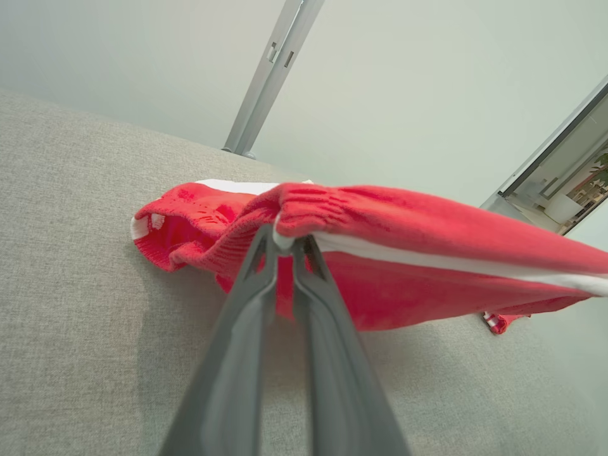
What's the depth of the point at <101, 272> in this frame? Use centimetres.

19.8 centimetres

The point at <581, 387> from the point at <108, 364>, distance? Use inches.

24.3 inches

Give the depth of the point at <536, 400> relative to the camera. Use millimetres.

388 millimetres

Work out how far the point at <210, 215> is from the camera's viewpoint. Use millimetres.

189 millimetres

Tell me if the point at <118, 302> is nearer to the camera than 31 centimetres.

yes

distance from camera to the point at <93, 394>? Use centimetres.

15.2 centimetres

